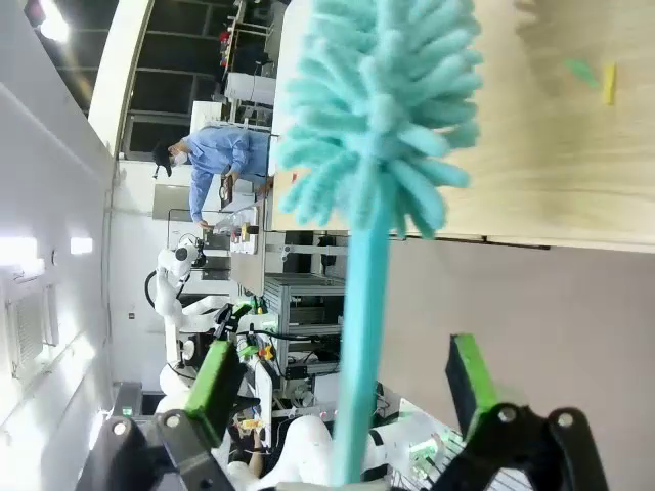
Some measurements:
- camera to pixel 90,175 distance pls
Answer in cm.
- Somewhere near 426.5 cm.
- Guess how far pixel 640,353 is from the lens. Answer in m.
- About 0.364 m from the camera.
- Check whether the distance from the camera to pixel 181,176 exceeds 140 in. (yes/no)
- Yes.
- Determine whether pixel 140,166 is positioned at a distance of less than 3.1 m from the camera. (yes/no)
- No.
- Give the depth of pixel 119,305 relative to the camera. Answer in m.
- About 5.460 m.
